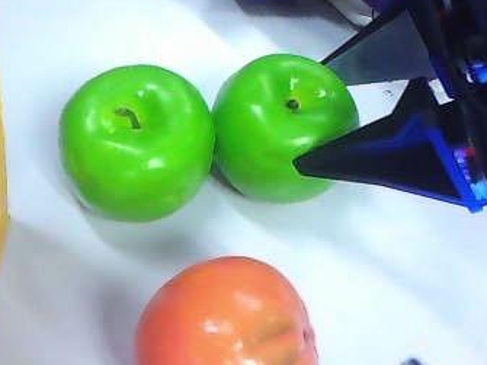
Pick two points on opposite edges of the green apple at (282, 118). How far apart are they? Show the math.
Actual span ≈ 8.1 cm
Edge pixels: (247, 196), (310, 60)
Apparent span = √((310 - 247)² + (196 - 60)²) = 150 px
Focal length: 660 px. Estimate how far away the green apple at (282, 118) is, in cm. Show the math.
Depth = focal length × actual span / apparent span = 660 × 8.1 / 150 = 35.6 cm
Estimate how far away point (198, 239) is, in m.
0.357
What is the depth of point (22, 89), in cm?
39.7
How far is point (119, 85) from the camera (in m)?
0.327
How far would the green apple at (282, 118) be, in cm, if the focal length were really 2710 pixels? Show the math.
Depth = focal length × actual span / apparent span = 2710 × 8.1 / 150 = 146.3 cm
